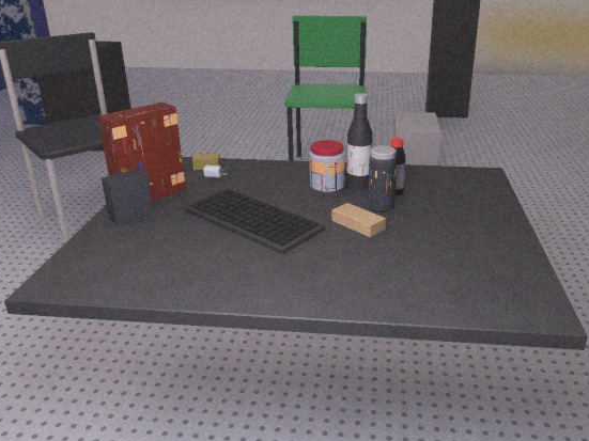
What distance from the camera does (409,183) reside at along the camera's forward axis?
1.374 m

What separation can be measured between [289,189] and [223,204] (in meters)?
0.182

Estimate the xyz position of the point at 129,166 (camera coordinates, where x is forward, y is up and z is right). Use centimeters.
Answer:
(124.8, 12.2, -36.4)

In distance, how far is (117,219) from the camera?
1.208 metres

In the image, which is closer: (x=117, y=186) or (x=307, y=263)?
(x=307, y=263)

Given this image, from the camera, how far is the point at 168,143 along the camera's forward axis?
4.251 ft

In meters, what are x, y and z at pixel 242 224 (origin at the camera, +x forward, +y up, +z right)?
(1.164, -0.008, -0.108)

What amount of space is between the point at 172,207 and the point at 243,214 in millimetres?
185

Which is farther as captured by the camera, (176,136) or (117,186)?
(176,136)

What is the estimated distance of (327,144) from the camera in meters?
1.320

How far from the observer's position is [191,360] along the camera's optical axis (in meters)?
1.844

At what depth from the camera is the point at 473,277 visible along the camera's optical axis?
0.994 metres

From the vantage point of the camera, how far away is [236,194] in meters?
1.298

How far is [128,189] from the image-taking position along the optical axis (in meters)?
1.200

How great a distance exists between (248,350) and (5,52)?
65.58 inches

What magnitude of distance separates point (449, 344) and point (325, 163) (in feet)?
2.986

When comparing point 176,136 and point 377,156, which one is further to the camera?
point 176,136
